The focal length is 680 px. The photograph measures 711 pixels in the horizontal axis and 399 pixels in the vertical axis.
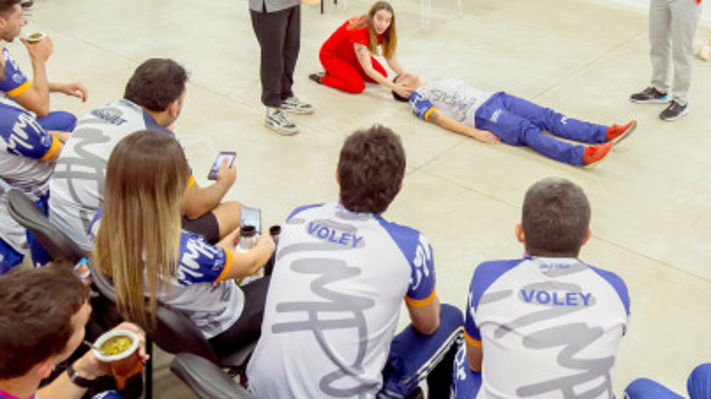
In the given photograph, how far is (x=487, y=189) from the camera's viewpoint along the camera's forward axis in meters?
3.66

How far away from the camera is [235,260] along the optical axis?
209 centimetres

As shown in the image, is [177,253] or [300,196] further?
[300,196]

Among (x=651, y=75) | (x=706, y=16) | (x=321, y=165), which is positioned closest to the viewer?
(x=321, y=165)

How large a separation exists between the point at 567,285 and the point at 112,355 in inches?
42.2

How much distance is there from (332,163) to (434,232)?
0.90 metres

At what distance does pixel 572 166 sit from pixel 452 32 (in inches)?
96.8

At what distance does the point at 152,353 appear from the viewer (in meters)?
2.73

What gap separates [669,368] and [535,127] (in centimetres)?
178

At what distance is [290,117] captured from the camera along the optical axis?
175 inches

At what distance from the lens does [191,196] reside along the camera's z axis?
8.17 ft

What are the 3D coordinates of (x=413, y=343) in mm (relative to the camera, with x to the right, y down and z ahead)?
(179, 427, 2058)

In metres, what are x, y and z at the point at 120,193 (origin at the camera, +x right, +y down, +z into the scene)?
(-0.63, -0.02, 1.88)

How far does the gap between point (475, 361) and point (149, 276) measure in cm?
92

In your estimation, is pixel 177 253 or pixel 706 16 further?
pixel 706 16

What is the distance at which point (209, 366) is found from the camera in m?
1.63

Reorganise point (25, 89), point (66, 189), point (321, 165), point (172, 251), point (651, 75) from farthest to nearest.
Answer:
point (651, 75)
point (321, 165)
point (25, 89)
point (66, 189)
point (172, 251)

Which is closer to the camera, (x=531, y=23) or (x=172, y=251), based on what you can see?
(x=172, y=251)

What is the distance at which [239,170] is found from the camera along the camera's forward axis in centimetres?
389

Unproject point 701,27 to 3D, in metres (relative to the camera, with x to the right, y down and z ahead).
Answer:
(3.19, -1.58, 5.90)

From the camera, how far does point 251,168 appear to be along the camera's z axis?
3921 mm

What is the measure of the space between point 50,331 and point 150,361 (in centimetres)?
128

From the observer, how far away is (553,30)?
5.90 meters
